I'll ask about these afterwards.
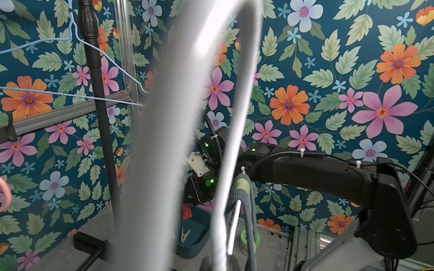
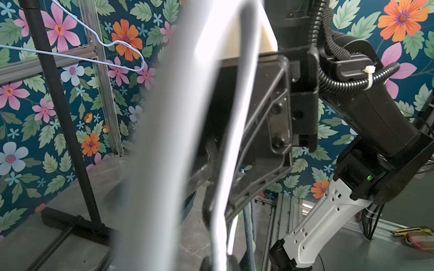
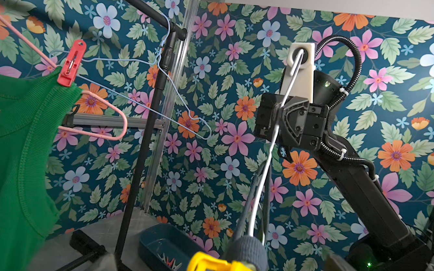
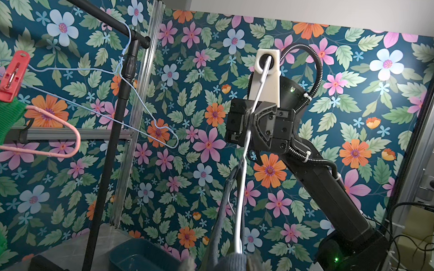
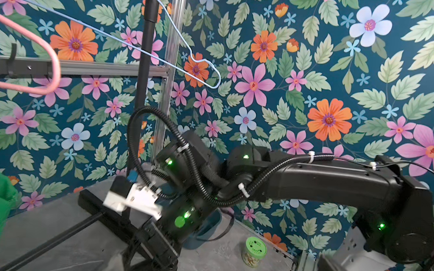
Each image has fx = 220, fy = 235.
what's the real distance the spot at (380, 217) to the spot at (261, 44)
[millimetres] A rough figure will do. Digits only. 552
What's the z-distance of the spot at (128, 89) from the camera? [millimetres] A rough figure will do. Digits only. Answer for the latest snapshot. 797
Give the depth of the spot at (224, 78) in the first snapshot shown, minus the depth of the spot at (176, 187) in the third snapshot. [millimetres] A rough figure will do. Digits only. -300
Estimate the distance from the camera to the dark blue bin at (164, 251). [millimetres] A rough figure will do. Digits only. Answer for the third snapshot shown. 813
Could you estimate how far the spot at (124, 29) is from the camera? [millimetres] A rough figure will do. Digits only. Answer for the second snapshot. 736
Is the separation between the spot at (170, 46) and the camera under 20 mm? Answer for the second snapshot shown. no
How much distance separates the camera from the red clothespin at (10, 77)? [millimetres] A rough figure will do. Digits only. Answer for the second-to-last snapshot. 236
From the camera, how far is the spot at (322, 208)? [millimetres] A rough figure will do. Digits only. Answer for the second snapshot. 423
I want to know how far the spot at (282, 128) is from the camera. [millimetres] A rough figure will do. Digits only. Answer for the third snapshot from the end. 285
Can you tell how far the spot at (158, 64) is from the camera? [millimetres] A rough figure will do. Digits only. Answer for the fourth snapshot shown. 957
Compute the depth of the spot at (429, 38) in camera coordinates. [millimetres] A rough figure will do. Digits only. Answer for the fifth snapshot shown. 478
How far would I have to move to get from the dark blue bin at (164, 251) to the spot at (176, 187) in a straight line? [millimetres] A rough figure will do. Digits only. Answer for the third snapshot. 292
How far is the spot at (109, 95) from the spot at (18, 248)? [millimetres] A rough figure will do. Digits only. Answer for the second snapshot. 516
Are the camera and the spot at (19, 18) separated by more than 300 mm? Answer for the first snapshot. yes
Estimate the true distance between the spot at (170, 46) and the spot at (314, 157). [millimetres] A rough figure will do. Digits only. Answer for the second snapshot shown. 745
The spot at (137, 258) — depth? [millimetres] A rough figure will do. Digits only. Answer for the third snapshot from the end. 738
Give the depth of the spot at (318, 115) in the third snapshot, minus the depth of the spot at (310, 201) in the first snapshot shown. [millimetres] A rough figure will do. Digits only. -455
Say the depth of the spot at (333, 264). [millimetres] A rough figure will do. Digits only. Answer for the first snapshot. 393
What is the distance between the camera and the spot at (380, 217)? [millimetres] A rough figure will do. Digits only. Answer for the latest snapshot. 302
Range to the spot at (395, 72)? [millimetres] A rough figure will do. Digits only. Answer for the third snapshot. 632
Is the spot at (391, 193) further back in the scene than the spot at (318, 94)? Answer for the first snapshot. no
